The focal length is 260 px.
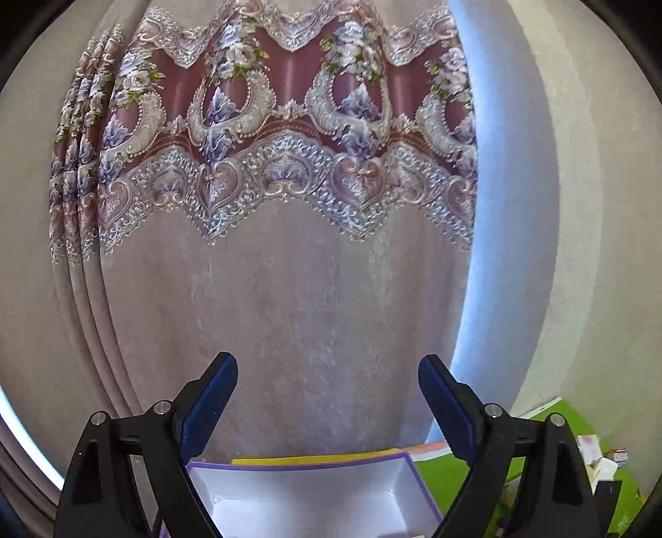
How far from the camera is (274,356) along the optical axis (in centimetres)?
49.5

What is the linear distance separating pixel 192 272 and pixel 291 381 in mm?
304

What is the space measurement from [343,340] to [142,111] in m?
0.649

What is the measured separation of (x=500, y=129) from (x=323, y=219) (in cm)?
41.1

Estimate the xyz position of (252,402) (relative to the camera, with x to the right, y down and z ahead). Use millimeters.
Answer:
(-173, 278, 517)

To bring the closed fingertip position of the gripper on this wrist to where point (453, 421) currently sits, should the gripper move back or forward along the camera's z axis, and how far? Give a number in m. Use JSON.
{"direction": "back", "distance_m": 0.060}

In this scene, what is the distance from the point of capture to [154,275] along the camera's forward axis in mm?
428

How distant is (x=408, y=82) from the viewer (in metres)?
0.367

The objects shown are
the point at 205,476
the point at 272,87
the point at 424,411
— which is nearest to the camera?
the point at 205,476

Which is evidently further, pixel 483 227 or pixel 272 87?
pixel 483 227

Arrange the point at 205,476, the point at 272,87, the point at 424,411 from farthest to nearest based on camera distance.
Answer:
the point at 424,411 > the point at 272,87 > the point at 205,476

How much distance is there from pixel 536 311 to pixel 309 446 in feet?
2.001

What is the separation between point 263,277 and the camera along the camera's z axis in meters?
0.452

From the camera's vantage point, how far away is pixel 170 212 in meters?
0.404

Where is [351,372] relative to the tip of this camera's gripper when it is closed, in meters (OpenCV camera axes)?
(0.052, 0.161, 0.388)

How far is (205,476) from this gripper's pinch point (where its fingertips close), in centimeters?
32.0

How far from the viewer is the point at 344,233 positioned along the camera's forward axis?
1.442ft

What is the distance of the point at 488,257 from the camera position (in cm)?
45.2

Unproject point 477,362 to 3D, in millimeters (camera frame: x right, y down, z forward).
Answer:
(343, 186, 486)

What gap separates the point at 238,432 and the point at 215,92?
762 mm

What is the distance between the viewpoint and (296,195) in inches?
16.41

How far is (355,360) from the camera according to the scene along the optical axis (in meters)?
0.512

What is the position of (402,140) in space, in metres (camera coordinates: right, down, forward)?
(0.138, -0.258, 0.401)

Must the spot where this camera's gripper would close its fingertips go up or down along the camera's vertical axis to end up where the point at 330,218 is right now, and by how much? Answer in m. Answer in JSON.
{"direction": "up", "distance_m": 0.143}

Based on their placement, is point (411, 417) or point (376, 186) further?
point (411, 417)

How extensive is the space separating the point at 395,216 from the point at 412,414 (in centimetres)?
49.5
